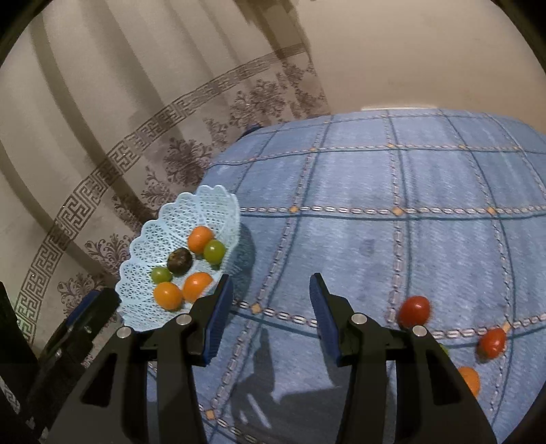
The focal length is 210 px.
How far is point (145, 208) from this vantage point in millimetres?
338

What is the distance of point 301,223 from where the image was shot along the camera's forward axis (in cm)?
24.6

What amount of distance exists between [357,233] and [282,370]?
0.505 feet

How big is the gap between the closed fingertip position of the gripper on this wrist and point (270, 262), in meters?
0.103

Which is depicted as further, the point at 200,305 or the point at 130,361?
the point at 200,305

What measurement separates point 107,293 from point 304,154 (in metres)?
0.325

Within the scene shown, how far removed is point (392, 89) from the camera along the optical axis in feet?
2.338

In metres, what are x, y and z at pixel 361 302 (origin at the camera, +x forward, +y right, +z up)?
(0.164, 0.079, -0.067)

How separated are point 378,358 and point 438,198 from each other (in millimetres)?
218

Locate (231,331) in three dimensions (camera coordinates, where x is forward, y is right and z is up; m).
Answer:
(0.193, -0.041, -0.109)

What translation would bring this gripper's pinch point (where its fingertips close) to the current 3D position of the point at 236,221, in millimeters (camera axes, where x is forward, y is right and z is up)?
(80, -36, 41)

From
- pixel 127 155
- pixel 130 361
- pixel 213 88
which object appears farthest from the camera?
pixel 213 88

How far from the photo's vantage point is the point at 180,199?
310 mm

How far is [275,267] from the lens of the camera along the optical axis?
0.225 m

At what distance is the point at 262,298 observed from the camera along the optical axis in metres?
0.206

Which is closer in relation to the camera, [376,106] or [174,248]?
[174,248]

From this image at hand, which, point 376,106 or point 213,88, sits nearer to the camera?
point 213,88

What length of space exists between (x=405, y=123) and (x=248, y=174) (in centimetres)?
30.8

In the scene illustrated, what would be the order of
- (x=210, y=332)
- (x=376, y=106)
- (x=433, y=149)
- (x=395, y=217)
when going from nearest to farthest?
(x=210, y=332)
(x=395, y=217)
(x=433, y=149)
(x=376, y=106)

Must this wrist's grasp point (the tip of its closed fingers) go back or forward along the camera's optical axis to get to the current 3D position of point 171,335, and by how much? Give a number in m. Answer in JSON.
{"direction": "back", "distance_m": 0.065}

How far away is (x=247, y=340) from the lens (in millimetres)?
181

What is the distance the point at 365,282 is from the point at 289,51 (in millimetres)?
1022

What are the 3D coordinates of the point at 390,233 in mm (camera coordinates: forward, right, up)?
(192, 122, -8)

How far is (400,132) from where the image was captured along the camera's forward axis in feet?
0.927

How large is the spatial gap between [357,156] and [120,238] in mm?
395

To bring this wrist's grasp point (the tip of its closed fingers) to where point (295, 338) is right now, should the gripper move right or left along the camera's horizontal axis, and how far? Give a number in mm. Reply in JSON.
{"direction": "right", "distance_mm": 20}

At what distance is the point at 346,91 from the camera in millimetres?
836
